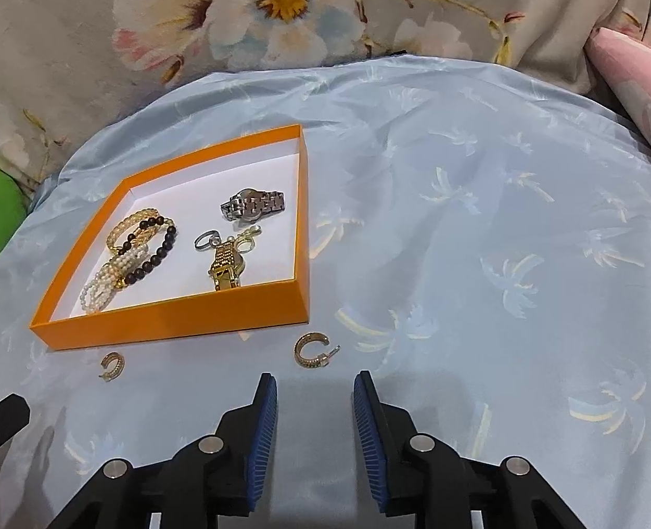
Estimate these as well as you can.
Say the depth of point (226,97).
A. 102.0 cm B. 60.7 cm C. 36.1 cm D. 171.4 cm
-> C. 36.1 cm
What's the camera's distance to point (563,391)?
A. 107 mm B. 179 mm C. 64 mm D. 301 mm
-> A. 107 mm
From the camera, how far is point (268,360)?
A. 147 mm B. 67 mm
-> A. 147 mm
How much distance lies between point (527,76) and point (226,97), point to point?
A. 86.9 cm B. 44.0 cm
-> B. 44.0 cm
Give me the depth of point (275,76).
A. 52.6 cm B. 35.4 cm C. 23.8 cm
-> B. 35.4 cm
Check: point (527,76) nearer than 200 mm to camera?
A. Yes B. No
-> B. No
